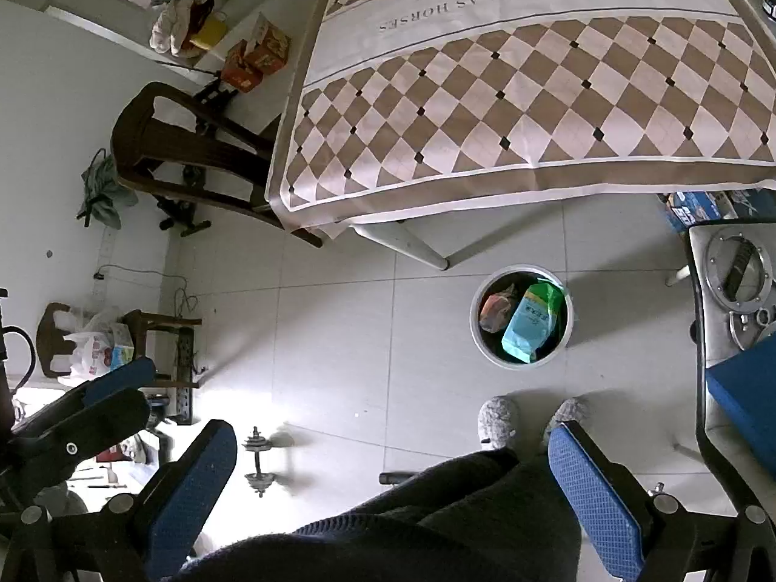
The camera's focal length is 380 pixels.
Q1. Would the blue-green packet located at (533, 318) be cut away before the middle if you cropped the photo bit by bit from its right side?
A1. yes

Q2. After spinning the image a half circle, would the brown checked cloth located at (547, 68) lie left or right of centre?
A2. left

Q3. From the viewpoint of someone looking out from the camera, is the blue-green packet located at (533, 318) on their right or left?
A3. right

